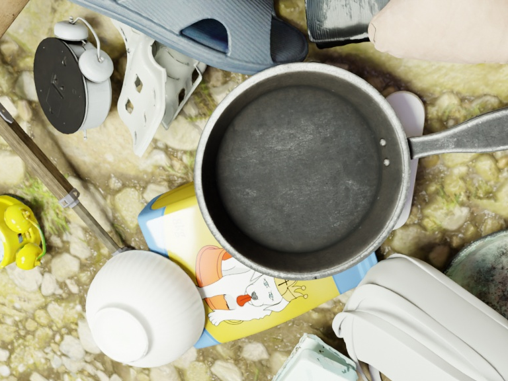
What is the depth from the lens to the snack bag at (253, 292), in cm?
61.6
